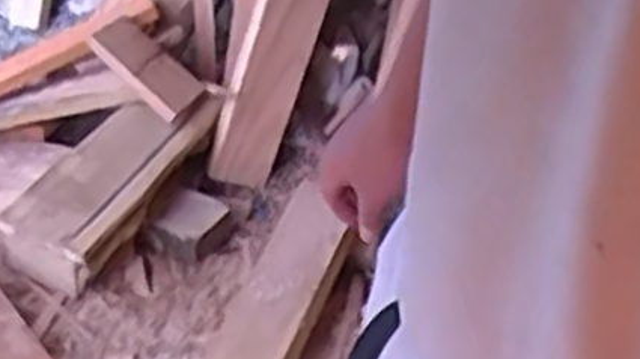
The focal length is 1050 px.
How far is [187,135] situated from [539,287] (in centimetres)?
158.2

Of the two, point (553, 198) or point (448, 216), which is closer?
point (553, 198)

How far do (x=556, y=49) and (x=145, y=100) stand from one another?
1635 mm

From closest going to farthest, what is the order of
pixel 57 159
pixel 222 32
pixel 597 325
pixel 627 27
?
pixel 627 27
pixel 597 325
pixel 57 159
pixel 222 32

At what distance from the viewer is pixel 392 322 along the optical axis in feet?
1.670

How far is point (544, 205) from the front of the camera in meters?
0.344

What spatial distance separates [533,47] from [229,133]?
5.174 ft

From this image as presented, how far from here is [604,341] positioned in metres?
0.337

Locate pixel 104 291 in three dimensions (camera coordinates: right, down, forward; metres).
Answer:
(-0.351, 0.183, 1.715)

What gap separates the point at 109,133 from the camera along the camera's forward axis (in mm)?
1907

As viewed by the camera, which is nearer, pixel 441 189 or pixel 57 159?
pixel 441 189

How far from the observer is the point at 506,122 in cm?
35.8

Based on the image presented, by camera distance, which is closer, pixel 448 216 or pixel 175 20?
pixel 448 216

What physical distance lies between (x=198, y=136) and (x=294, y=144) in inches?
7.25

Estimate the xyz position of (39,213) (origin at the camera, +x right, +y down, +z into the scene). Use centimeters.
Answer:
(-44.3, 5.4, 166.9)

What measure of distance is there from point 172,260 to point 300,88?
39.1cm

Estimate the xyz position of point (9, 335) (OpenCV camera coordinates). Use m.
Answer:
(-0.458, 0.231, 1.554)

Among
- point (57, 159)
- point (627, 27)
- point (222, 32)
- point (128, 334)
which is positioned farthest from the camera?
point (222, 32)

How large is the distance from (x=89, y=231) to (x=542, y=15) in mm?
1428

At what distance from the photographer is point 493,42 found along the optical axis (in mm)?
353

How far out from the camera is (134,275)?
69.14 inches

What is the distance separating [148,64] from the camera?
1.936 m

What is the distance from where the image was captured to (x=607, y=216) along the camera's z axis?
31.7 cm
